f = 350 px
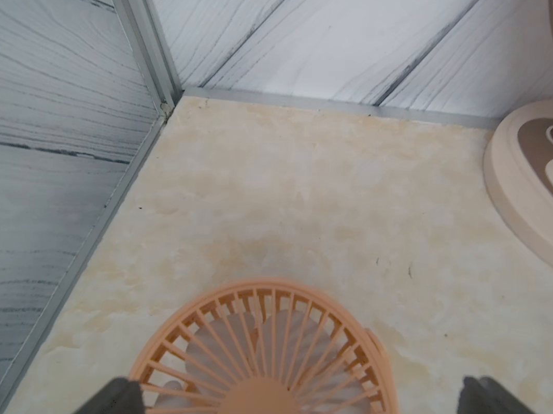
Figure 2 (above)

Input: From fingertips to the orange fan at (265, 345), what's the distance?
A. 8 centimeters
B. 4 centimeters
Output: A
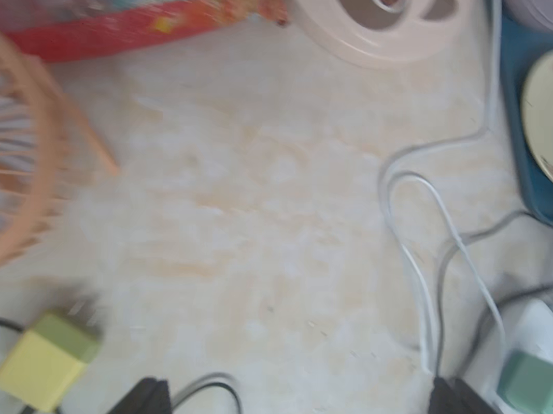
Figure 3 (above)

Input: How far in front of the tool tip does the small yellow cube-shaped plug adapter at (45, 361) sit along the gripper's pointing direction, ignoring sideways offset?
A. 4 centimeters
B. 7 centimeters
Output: B
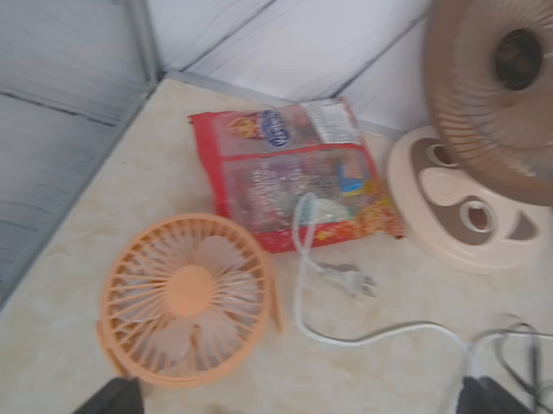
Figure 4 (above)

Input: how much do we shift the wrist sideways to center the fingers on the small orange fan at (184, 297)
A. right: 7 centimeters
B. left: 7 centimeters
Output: B
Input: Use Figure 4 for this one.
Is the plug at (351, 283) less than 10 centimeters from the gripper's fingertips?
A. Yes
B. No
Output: B
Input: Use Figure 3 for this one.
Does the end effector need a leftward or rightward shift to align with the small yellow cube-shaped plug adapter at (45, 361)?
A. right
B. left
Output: B
